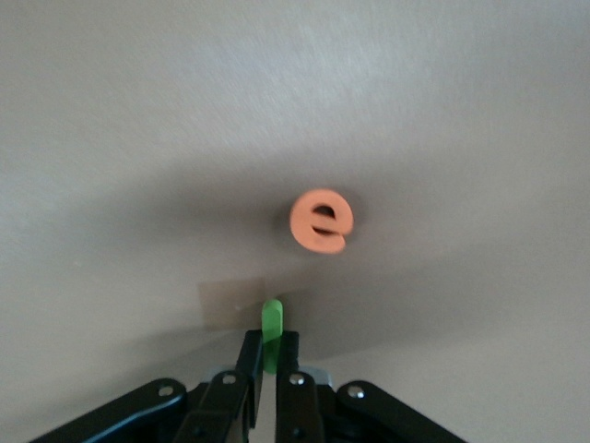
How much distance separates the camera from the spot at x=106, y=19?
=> 13.8 centimetres.
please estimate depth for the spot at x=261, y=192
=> 15.1 centimetres.
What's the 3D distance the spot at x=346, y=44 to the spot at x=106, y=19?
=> 9.4 centimetres.
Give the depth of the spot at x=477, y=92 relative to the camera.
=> 14.5 centimetres.
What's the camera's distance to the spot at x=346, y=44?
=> 14.1 centimetres.
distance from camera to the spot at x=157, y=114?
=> 14.5 centimetres.
